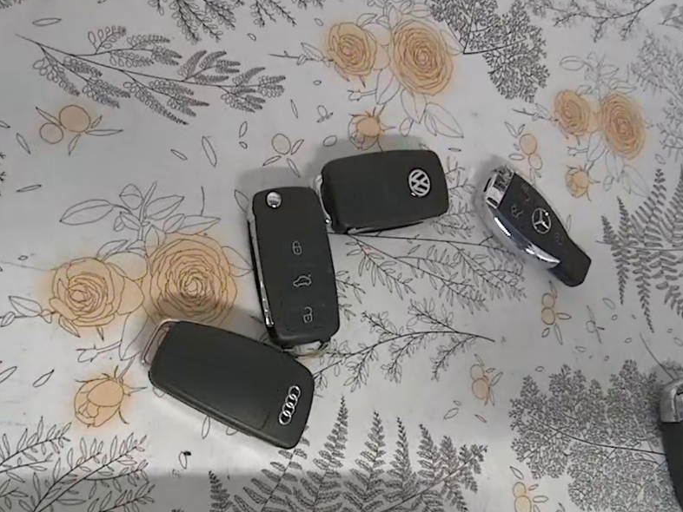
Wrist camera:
If the picture were rotated 90 degrees to the right, would the Audi key at (231, 383) sit below or above the VW-logo key at (381, 193)? -> Above
If the photo were rotated 90 degrees clockwise, which would be further right: the buttoned VW key at (293, 266) or the Audi key at (231, 383)? -> The buttoned VW key
Would sliding the VW-logo key at (381, 193) leftward in the image start closing the horizontal gap to the Audi key at (231, 383)? -> Yes
